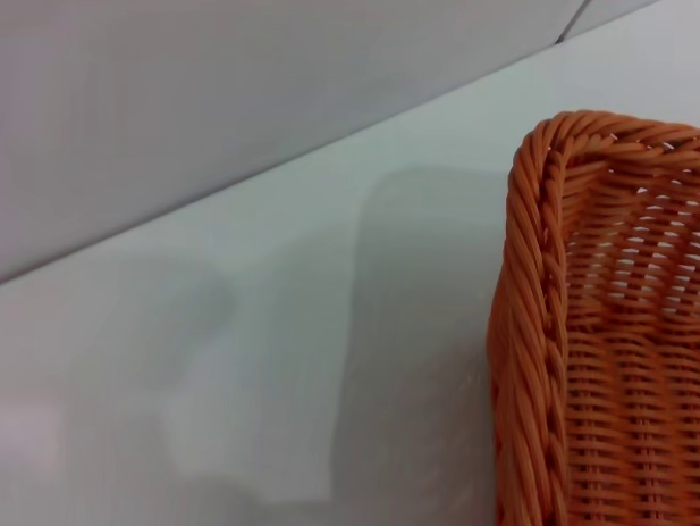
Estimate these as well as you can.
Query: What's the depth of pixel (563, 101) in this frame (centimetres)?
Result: 35
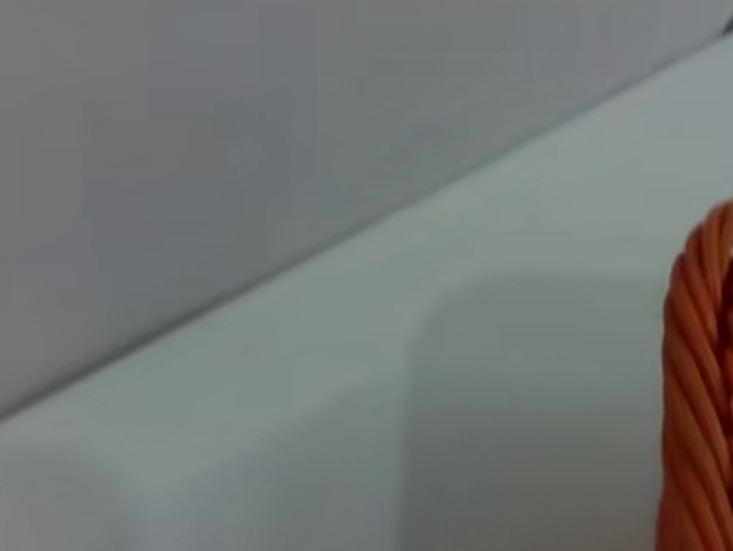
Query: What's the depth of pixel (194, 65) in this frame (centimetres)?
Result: 24
